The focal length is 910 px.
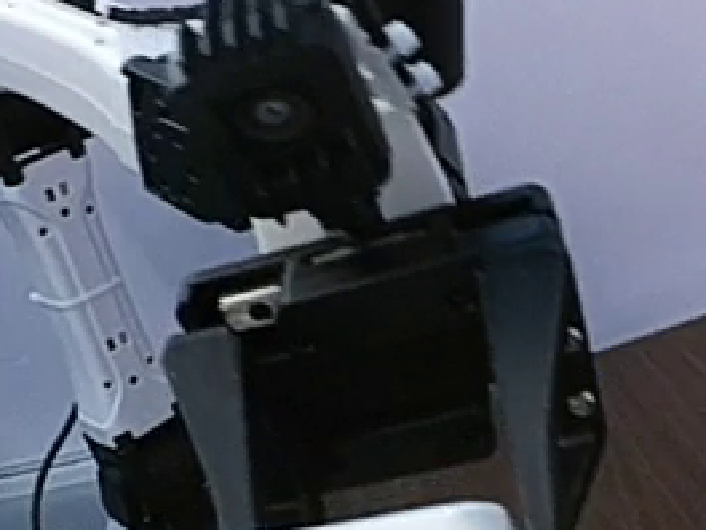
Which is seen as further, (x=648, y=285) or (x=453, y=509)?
(x=648, y=285)

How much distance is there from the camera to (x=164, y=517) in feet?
2.041

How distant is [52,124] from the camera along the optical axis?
53.3 centimetres

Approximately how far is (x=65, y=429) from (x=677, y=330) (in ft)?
1.913

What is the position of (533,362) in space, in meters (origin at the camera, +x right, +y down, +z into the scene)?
(0.038, 0.021, 0.189)

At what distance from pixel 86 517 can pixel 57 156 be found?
1.256 ft

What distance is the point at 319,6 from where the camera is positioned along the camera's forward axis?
0.555 feet

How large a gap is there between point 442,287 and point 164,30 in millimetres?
229

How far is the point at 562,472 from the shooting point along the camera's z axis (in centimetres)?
17.5

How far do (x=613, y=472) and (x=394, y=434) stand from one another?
0.479 meters

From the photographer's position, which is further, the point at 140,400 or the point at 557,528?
the point at 140,400

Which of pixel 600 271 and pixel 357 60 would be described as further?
pixel 600 271

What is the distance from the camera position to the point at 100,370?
573 millimetres

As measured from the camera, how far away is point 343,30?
6.95 inches

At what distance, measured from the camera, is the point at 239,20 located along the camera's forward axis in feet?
0.563

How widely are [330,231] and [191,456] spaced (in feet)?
1.357

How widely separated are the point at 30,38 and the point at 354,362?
0.285 meters

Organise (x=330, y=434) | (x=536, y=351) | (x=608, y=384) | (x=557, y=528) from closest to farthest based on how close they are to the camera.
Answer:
1. (x=557, y=528)
2. (x=536, y=351)
3. (x=330, y=434)
4. (x=608, y=384)

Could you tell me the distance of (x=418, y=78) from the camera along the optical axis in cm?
26.5

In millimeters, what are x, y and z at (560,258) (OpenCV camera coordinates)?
(47, -1, 205)

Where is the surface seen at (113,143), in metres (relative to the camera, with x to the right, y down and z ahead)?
(-0.106, -0.053, 0.391)

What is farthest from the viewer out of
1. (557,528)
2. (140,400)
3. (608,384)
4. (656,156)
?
(656,156)

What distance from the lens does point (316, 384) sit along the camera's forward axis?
0.226 m
